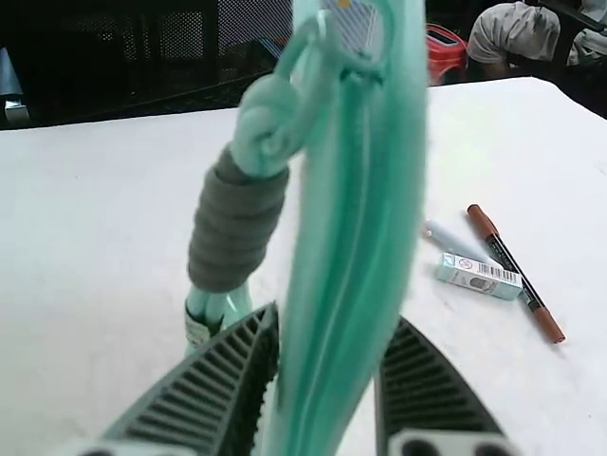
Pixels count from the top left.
Query: Quick one: the small box at (487, 279) narrower than 50 mm? Return a boolean.
Result: True
Query: Would the small box at (487, 279) have to shift to the right or to the left to be centred horizontally in the shot?
Result: left
